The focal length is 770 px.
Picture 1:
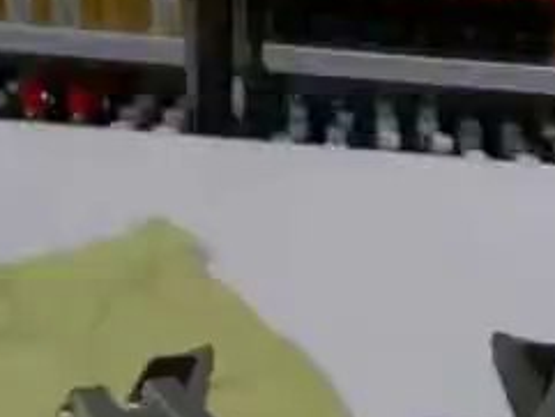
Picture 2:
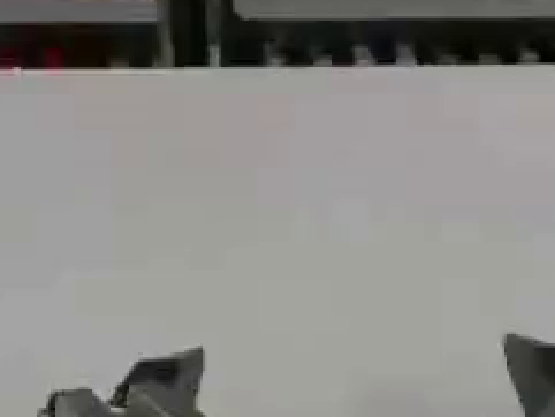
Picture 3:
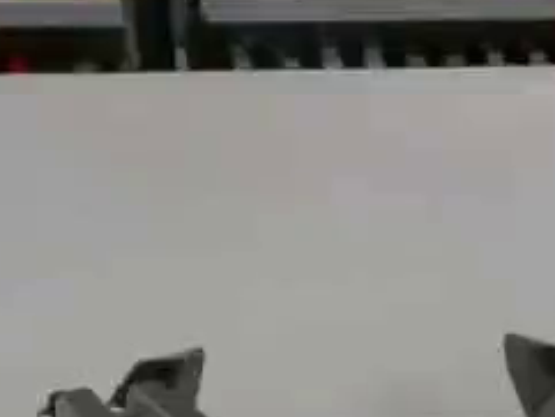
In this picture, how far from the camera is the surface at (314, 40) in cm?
132 cm
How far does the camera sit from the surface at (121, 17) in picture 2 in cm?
111 cm
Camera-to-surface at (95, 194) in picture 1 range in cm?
55 cm
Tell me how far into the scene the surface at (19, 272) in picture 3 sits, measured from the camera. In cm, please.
40 cm
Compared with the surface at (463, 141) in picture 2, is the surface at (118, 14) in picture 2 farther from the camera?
yes
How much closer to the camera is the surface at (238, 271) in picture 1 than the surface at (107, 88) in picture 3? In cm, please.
15 cm
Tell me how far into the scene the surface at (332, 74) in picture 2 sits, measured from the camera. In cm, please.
62 cm
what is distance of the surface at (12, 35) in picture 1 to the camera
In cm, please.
113 cm
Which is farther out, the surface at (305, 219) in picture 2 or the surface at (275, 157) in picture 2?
the surface at (275, 157) in picture 2
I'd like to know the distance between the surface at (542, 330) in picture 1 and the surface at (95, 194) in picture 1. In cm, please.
31 cm
